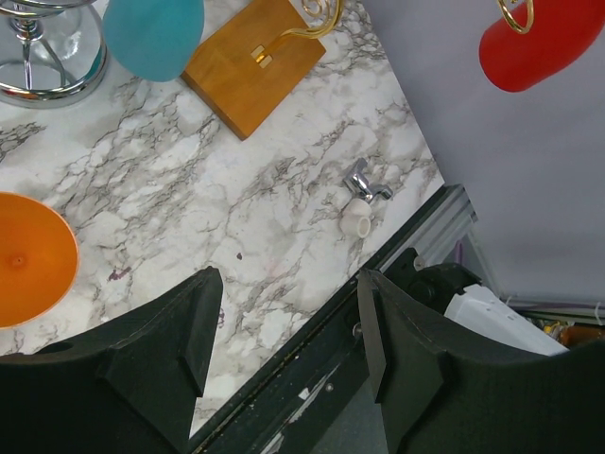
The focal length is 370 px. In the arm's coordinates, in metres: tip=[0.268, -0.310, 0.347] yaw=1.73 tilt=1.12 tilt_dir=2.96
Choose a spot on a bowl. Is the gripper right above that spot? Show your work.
Bowl: pixel (39, 245)
Where the gripper would land: (136, 282)
Offset right in the image ~ -0.092 m
Offset up in the image ~ 0.031 m
Image right, in the arm's axes = (cos(yaw), sin(yaw)) = (cos(1.73), sin(1.73)) = (-0.159, 0.987)
Image up, in the arm's axes = (-sin(yaw), cos(yaw)) = (-0.987, -0.159)
Move = offset right * image right + offset up * image up = -0.092 * (-0.159, 0.987) + 0.031 * (-0.987, -0.159) = (-0.016, -0.096) m
Goal = tip + move = (0.268, -0.310) + (-0.016, -0.096) = (0.252, -0.406) m
Length of the move = sqrt((-0.016)**2 + (-0.096)**2) = 0.097 m
Lined up (within 0.02 m)? 0.097 >= 0.02, so no
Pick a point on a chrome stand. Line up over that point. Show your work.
Chrome stand: pixel (53, 49)
Where the gripper would land: (136, 282)
Offset right in the image ~ -0.098 m
Offset up in the image ~ 0.235 m
Image right, in the arm's axes = (cos(yaw), sin(yaw)) = (cos(1.73), sin(1.73)) = (-0.159, 0.987)
Image up, in the arm's axes = (-sin(yaw), cos(yaw)) = (-0.987, -0.159)
Move = offset right * image right + offset up * image up = -0.098 * (-0.159, 0.987) + 0.235 * (-0.987, -0.159) = (-0.216, -0.134) m
Goal = tip + move = (0.268, -0.310) + (-0.216, -0.134) = (0.052, -0.444) m
Length of the move = sqrt((-0.216)**2 + (-0.134)**2) = 0.254 m
Lined up before the move (within 0.02 m)? 0.254 >= 0.02, so no
